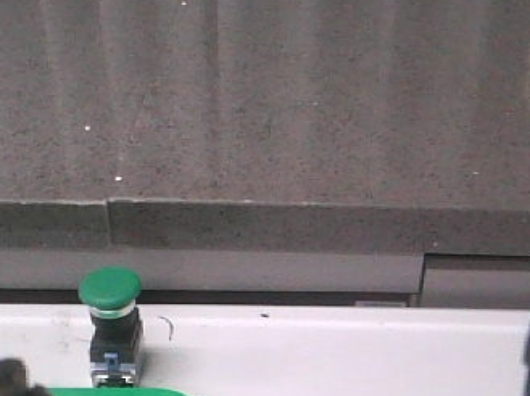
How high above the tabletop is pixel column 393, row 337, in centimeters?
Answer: 0.0 cm.
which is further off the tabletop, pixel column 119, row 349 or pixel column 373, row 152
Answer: Pixel column 373, row 152.
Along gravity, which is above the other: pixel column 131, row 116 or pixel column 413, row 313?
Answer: Pixel column 131, row 116.
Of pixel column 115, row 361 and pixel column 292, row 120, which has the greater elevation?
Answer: Pixel column 292, row 120.
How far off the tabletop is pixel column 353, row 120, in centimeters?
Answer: 9.3 cm.
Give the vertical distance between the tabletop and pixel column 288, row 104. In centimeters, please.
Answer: 9.4 cm.
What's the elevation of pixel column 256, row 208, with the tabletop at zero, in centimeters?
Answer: 8.9 cm.
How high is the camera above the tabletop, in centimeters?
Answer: 38.3 cm.
